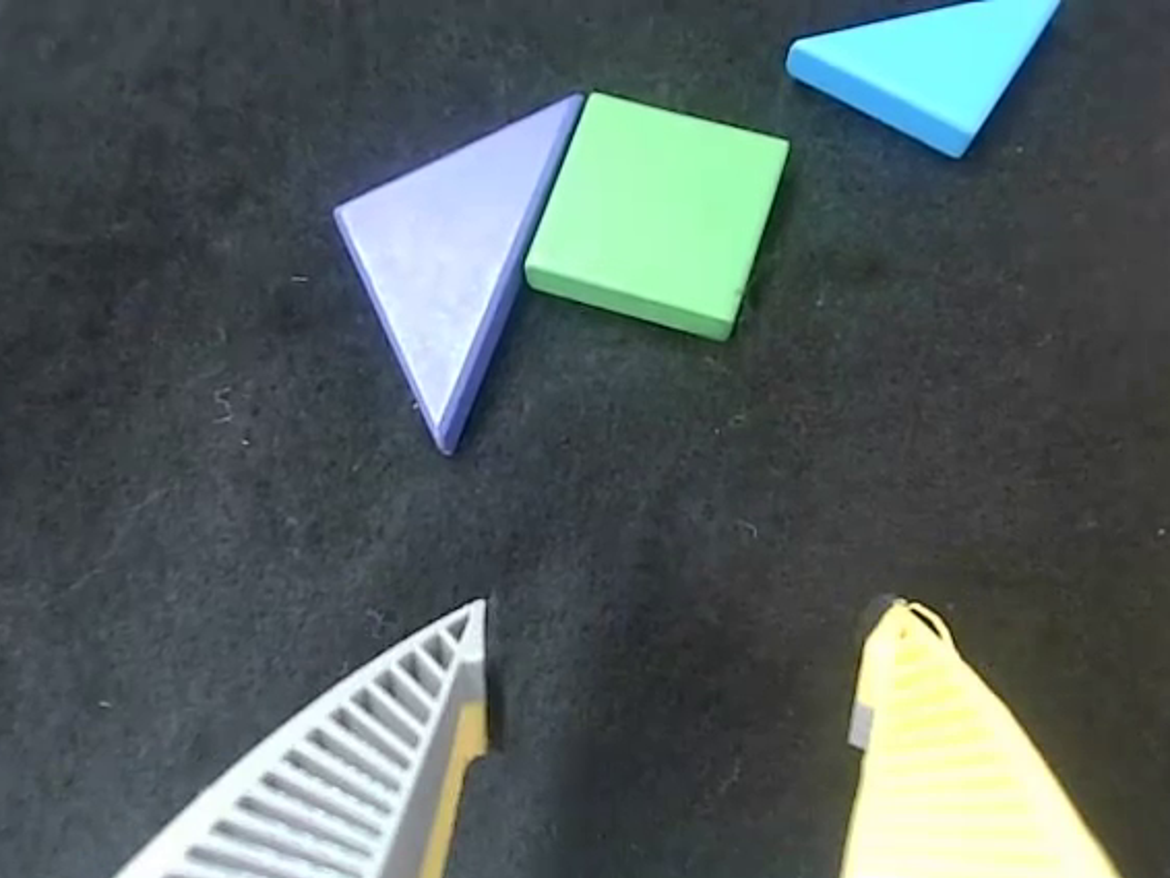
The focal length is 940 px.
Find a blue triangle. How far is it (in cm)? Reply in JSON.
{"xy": [927, 67], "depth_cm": 16.4}
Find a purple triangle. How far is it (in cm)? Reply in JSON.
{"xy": [443, 261], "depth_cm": 16.5}
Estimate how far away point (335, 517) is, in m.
0.165
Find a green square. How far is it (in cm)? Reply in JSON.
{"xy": [658, 213], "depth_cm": 16.1}
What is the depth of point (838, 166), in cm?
16.8
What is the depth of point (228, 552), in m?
0.165
